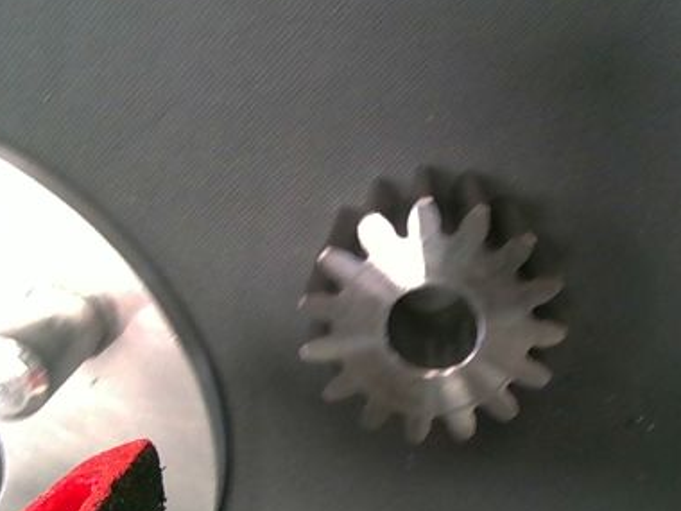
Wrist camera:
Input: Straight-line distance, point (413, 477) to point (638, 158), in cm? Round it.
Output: 8 cm
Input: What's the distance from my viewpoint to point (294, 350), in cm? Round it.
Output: 14 cm
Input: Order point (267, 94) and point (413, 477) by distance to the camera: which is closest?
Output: point (267, 94)
